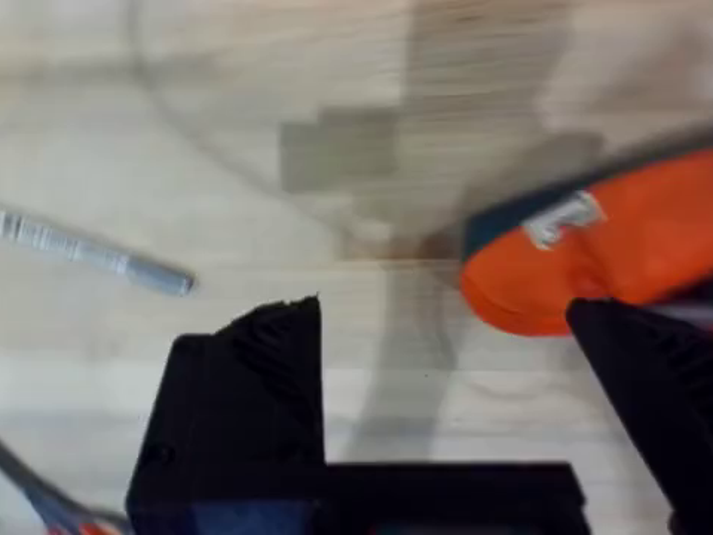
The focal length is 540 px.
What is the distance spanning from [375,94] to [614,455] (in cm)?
33.6

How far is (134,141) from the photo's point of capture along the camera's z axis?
13.15 inches

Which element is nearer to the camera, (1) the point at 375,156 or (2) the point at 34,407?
(1) the point at 375,156

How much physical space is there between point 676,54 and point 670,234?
10.8 centimetres

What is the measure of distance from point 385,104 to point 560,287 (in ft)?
0.472

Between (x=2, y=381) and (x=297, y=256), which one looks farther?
(x=2, y=381)

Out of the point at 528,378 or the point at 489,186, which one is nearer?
the point at 489,186

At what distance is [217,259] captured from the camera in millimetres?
368

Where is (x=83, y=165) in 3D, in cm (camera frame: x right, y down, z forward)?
(-17.6, -6.6, 34.1)

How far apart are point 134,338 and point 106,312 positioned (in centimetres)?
2.8

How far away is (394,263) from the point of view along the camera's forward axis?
0.368 m

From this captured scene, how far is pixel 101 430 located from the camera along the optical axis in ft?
1.431

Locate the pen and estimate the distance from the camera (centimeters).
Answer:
(92, 253), 36.7 centimeters

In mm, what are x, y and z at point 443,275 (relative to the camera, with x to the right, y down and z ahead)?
(59, 6, 372)

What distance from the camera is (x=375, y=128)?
33.0 centimetres

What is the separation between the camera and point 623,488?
453mm

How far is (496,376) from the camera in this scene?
407mm

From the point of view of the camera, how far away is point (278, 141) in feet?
1.095
